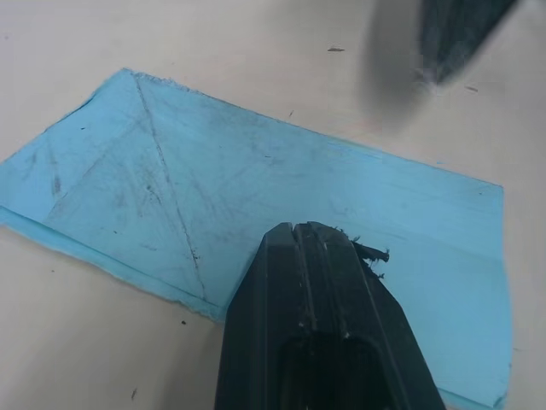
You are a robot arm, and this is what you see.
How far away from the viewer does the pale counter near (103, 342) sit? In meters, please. 0.083m
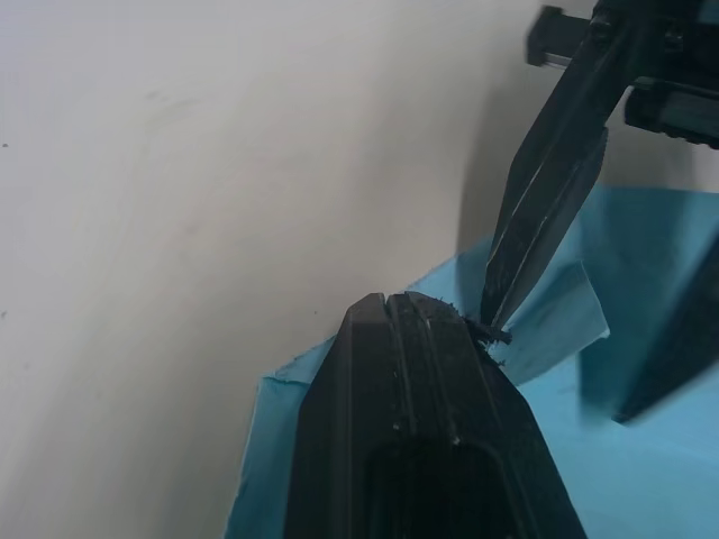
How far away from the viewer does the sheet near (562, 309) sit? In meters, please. 0.101m
